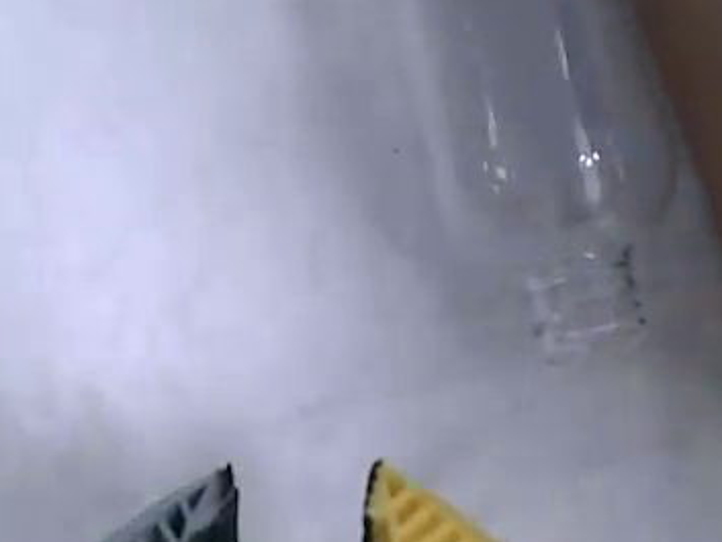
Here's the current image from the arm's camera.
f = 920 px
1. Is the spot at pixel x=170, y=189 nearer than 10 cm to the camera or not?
no
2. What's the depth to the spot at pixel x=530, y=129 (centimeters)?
20.3 cm, roughly.
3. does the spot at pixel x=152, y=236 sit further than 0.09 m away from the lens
yes
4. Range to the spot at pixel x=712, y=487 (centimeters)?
Depth: 17.0 cm.
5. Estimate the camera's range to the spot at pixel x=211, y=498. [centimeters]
I'd estimate 12.1 cm.
